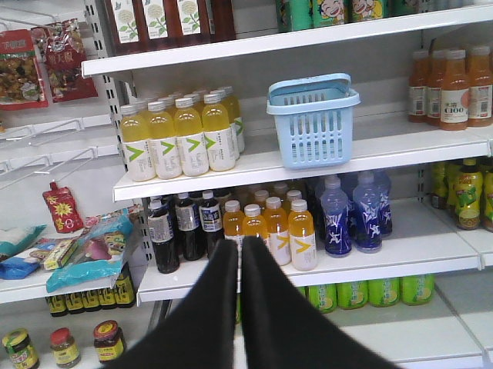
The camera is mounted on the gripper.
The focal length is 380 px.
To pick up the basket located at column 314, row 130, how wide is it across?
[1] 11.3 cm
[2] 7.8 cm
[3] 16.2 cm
[3] 16.2 cm
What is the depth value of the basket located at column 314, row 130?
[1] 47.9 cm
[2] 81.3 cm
[2] 81.3 cm
